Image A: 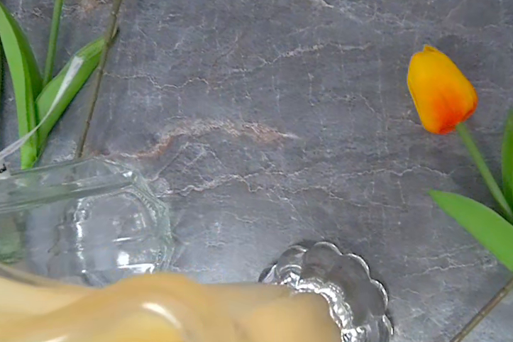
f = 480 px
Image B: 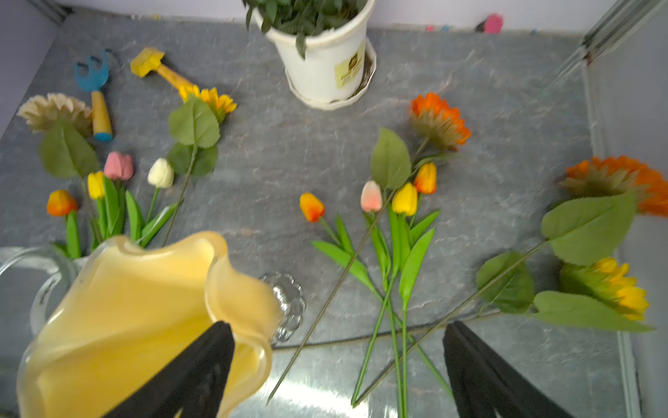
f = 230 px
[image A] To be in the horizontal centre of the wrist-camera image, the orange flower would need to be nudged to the left.
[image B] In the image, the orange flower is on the right.
